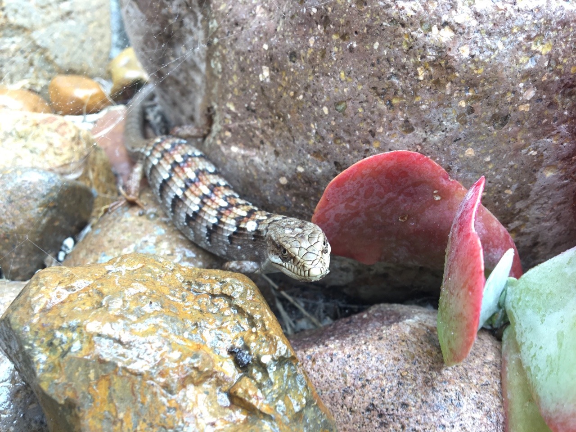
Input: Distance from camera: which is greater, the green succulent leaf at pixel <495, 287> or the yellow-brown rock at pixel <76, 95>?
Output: the yellow-brown rock
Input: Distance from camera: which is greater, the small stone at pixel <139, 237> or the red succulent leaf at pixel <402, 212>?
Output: the small stone
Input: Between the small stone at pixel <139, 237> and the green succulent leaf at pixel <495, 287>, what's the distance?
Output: roughly 17.6 cm
